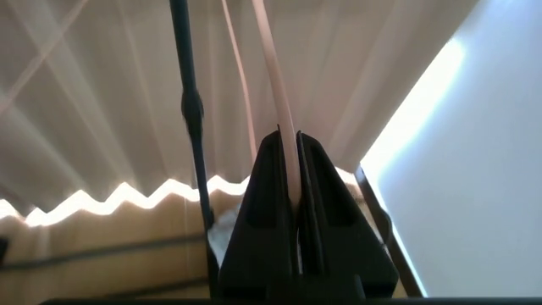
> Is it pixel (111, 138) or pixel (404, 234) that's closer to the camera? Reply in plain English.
Between pixel (404, 234) and pixel (111, 138), the nearer to the camera turns out to be pixel (111, 138).
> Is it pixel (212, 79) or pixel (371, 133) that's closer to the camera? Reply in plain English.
Between pixel (371, 133) and pixel (212, 79), the nearer to the camera turns out to be pixel (212, 79).
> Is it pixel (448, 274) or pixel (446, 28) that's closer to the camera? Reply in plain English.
Between pixel (446, 28) and pixel (448, 274), the nearer to the camera turns out to be pixel (446, 28).
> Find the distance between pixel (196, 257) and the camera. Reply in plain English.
In this image, the depth of pixel (196, 257) is roughly 0.982 m.
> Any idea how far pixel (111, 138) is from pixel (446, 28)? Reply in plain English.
The Euclidean distance from pixel (111, 138) to pixel (446, 28) measures 1.043 m.
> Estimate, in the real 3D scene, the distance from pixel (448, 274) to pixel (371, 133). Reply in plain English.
The segment joining pixel (448, 274) and pixel (371, 133) has a length of 0.548 m.
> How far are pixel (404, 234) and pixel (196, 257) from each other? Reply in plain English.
A straight line from pixel (404, 234) to pixel (196, 257) would be 0.780 m long.
